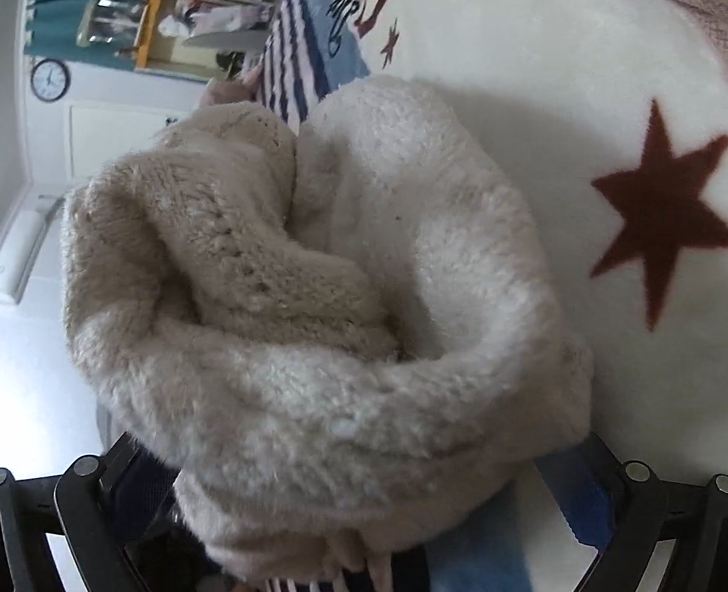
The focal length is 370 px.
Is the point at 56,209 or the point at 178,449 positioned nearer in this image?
the point at 178,449

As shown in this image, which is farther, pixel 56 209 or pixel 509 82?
pixel 56 209

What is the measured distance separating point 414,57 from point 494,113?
93 mm

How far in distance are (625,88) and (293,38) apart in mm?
689

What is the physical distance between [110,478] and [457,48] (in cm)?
21.4

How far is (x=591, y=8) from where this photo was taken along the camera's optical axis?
79mm

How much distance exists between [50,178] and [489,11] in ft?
13.952

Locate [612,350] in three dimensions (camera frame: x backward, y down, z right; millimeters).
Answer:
(-85, 15, 68)

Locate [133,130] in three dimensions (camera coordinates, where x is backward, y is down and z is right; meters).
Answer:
(-2.650, -1.462, -2.066)

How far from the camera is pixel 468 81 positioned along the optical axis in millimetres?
145

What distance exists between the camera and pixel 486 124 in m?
0.136

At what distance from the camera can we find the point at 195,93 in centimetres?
254.7

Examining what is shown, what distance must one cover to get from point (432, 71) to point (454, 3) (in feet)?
0.145

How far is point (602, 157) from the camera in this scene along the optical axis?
8.8 centimetres

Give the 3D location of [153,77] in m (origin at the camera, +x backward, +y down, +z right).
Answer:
(-2.309, -1.767, -1.721)

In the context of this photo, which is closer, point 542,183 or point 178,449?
point 178,449

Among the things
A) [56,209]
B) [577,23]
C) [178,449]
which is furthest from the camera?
[56,209]

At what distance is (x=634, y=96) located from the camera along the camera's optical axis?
0.244ft

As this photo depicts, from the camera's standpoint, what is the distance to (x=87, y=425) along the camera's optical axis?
75.70 inches

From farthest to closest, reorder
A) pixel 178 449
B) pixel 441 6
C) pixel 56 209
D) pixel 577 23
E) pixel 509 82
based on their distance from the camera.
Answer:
1. pixel 56 209
2. pixel 441 6
3. pixel 509 82
4. pixel 577 23
5. pixel 178 449

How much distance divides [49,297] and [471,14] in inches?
130.54

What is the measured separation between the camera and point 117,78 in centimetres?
219.4

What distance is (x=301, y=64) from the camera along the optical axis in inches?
18.51
